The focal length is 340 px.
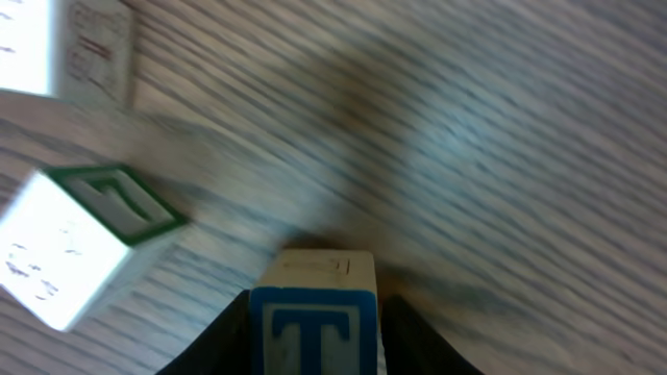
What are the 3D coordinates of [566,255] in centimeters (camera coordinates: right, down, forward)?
(7.0, 2.1, 10.0)

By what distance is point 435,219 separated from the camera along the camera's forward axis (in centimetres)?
10.2

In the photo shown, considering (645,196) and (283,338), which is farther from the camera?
(645,196)

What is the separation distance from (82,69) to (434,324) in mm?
124

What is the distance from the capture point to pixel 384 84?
0.326 ft

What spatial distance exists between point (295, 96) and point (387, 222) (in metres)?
0.047

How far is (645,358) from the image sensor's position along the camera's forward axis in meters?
0.100

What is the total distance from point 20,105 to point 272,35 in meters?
0.088

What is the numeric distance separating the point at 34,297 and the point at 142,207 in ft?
0.106

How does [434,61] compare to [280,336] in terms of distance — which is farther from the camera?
[434,61]

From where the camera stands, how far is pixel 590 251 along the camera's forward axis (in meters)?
0.099

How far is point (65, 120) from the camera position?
0.361 feet

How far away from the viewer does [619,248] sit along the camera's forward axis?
98 millimetres

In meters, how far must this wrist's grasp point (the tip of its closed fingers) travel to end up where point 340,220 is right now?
0.026

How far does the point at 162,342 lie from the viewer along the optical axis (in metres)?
0.115

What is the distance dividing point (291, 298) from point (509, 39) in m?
0.091

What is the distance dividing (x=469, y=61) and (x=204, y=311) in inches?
4.48

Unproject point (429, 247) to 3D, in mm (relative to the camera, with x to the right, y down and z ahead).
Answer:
(30, 19, 103)

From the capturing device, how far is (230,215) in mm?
108

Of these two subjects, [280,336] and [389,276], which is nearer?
[280,336]

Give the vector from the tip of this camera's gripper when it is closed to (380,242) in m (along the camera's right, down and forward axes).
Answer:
(0.016, -0.018, 0.010)

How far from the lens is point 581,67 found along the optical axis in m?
0.094

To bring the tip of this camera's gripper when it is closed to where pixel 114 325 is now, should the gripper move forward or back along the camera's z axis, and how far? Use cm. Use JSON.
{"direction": "forward", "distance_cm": 2.1}

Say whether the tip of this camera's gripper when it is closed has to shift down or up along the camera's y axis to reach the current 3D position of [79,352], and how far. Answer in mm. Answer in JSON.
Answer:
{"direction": "down", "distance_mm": 24}

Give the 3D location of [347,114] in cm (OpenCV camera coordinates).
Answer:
(0.5, -2.2, 10.1)
